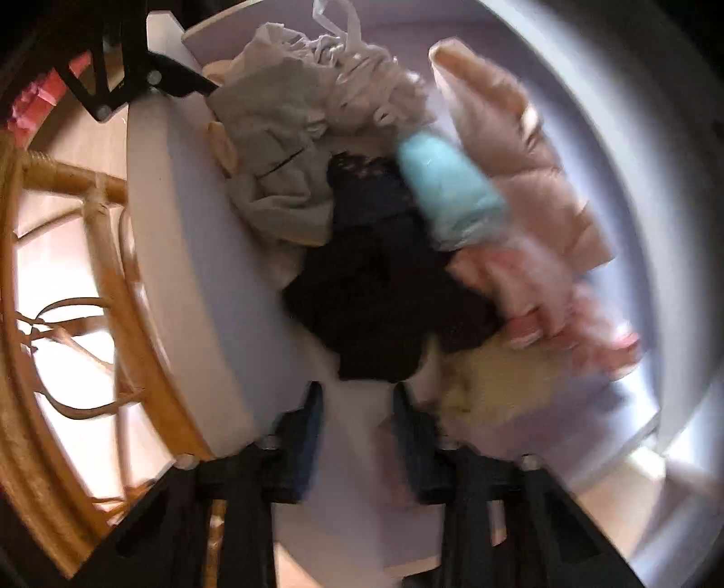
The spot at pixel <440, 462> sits 6.5 cm from the camera.
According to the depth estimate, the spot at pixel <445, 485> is 5.9 cm from the camera.
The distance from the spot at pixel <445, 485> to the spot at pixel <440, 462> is 0.7 cm.
